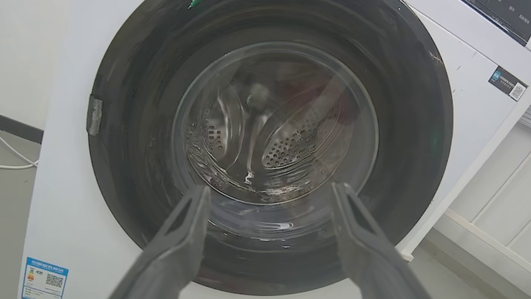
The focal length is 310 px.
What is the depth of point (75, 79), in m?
0.383
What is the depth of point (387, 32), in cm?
36.3
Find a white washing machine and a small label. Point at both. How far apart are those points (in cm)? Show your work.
White washing machine: at (267, 77), depth ≈ 43.8 cm
Small label: at (45, 275), depth ≈ 52.0 cm
Gap across the image ≈ 49.5 cm
Depth gap = 52.0 - 43.8 = 8.2 cm
Distance = √(gap across the image² + depth gap²) = √(49.5² + 8.2²) = 50.2 cm
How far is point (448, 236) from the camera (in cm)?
187.5
